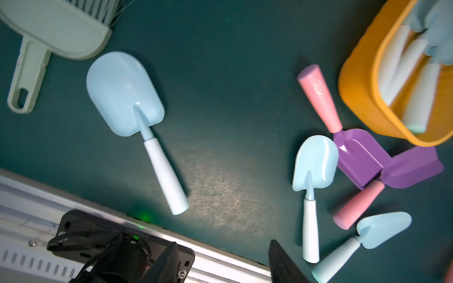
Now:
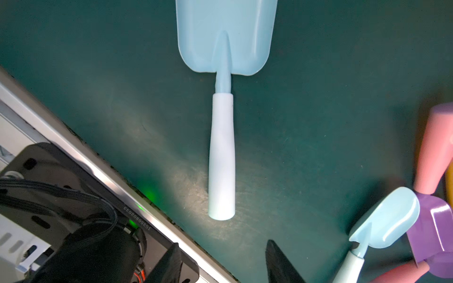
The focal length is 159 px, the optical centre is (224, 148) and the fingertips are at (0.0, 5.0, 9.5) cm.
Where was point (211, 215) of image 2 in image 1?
[173, 213]
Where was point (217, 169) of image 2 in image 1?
[164, 184]
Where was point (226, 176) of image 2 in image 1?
[170, 186]
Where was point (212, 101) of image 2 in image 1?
[145, 147]
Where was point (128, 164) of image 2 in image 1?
[121, 203]
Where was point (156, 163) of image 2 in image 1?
[136, 196]
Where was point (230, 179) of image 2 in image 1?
[172, 186]
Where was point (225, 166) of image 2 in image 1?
[167, 180]
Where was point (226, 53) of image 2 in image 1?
[140, 117]
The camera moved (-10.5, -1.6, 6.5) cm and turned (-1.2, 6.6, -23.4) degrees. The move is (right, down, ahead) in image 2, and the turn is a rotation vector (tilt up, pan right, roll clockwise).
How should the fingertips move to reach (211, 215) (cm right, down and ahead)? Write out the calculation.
Match in image 1: (173, 213)
Lens distortion: small
With the camera's turn undone = (173, 213) rotated by (1.2, -6.6, 23.4) degrees = (130, 182)
Shift in x = 130 - 211 = -81 px
Pixels from centre = 130 - 224 = -94 px
Depth = (focal length × move right - pixels from centre × move ahead) / shift = (159 × (-10.5) - (-94) × 6.5) / (-81) = (-1669.5 - (-611)) / (-81) = -1058.5 / (-81) = 13.1 cm
Right of the camera ≈ -1.0 cm
Down from the camera ≈ 5.2 cm
Offset = (right, down, depth) - fingertips = (-1.0, 5.2, 13.1) - (0.0, 5.0, 9.5) = (-1.0, 0.2, 3.6) cm
Between the fingers? no
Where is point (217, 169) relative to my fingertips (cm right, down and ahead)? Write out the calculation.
Match in image 1: (164, 184)
Lens distortion: small
With the camera's turn undone = (164, 184) rotated by (1.2, -6.6, 23.4) degrees = (133, 151)
Shift in x = 133 - 217 = -84 px
Pixels from centre = 133 - 224 = -91 px
Depth = (focal length × move right - pixels from centre × move ahead) / shift = (159 × (-10.5) - (-91) × 6.5) / (-84) = (-1669.5 - (-591.5)) / (-84) = -1078 / (-84) = 12.8 cm
Right of the camera = (x - centre x) × depth / focal length = (217 - 224) × 12.8 / 159 = -0.6 cm
Down from the camera = (y - centre y) × depth / focal length = (169 - 148) × 12.8 / 159 = 1.7 cm
Offset = (right, down, depth) - fingertips = (-0.6, 1.7, 12.8) - (0.0, 5.0, 9.5) = (-0.6, -3.3, 3.3) cm
Between the fingers? no
